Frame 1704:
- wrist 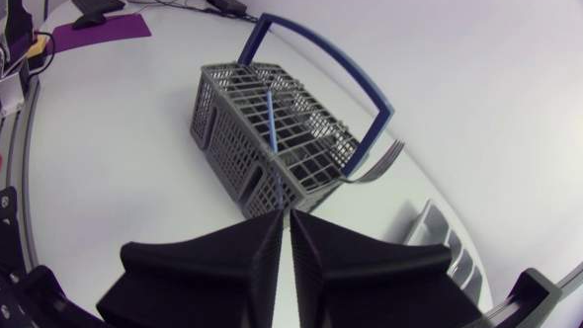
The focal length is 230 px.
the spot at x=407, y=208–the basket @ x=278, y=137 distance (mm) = 402
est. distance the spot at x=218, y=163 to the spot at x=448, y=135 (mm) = 658
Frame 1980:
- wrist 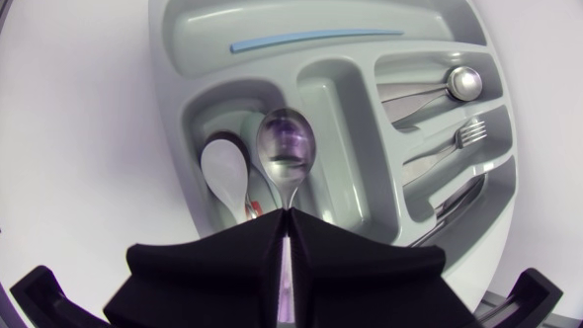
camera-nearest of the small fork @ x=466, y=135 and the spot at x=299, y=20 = spot at x=299, y=20
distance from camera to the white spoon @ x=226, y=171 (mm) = 127
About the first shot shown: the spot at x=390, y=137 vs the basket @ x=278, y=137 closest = basket @ x=278, y=137
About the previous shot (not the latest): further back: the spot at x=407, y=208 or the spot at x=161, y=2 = spot at x=161, y=2
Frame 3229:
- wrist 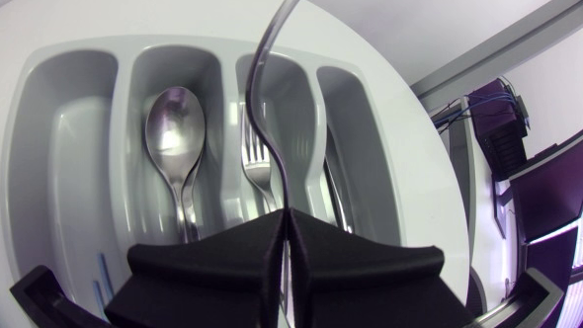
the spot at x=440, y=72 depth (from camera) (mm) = 357
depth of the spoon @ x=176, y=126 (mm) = 131
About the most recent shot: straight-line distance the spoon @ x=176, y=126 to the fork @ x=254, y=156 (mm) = 61
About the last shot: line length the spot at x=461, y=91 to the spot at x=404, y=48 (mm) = 321
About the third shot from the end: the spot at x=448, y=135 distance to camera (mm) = 576
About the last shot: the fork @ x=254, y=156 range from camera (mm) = 165
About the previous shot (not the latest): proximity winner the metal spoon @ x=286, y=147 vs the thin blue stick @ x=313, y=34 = metal spoon
